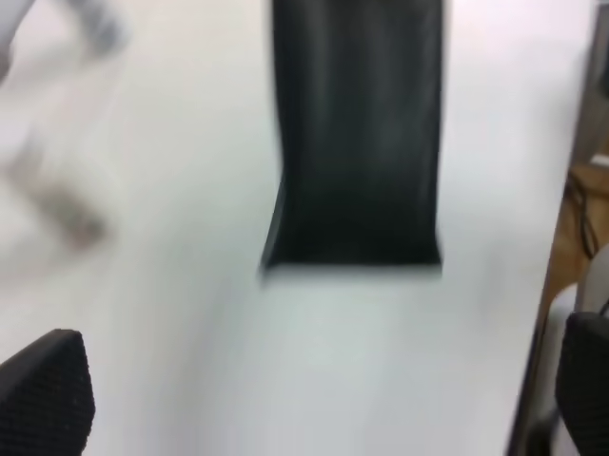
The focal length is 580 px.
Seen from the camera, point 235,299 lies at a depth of 491 millimeters.
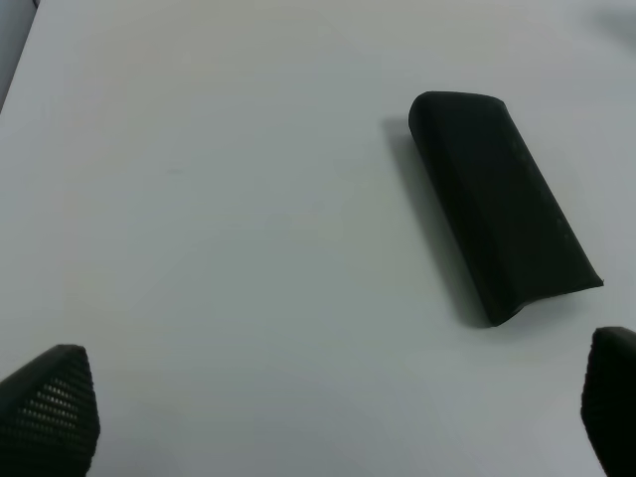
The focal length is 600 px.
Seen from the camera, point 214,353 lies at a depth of 363 millimeters.
